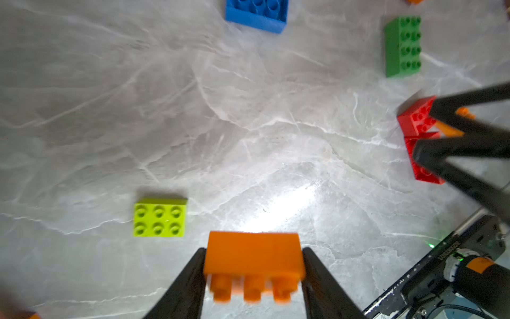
**in this photo, which way does the lime brick @ (160, 215) have to slide to end up at the orange lego brick @ (254, 264): right or left?
(A) right
(B) left**
A

**If the orange lego brick @ (254, 264) stays put, does the lime brick @ (160, 215) need a nudge closer to the camera or farther from the camera to meet it?
(A) closer
(B) farther**
A

